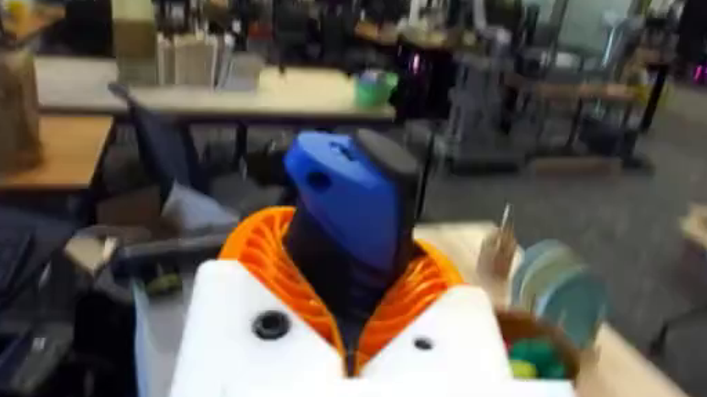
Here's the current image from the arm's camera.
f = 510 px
> Need depth of the point at <512, 3> from the camera.
A) 1.34m B) 2.49m C) 4.64m D) 8.66m
C)
> Find the distance between the point at <559, 379> and the point at <72, 112>.
A) 1.15m B) 1.92m
B)
> Determine the distance from the point at <512, 3> to the point at <202, 120>.
A) 3.58m B) 1.74m C) 15.17m D) 7.37m
A)
> The point at <510, 297> to the point at <58, 17>, how far?
A) 9.62m B) 6.79m C) 4.79m
C)
> Let me know the depth of the point at <105, 40>.
A) 8.33m B) 4.38m C) 2.31m
B)
